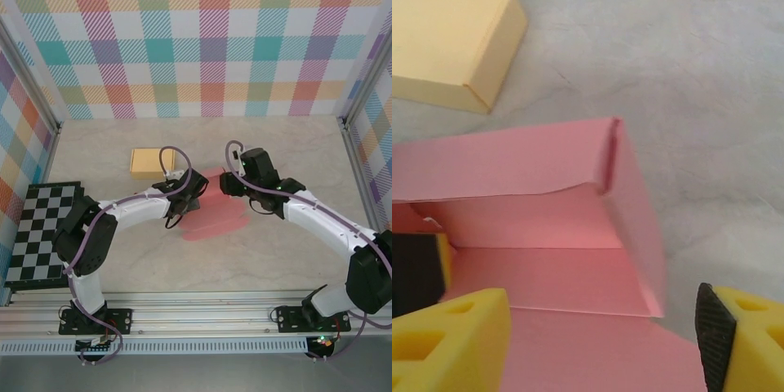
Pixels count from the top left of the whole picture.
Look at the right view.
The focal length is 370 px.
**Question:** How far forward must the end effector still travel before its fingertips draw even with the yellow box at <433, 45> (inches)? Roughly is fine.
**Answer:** 11 in

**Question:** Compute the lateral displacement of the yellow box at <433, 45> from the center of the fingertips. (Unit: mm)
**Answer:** Left: 149 mm

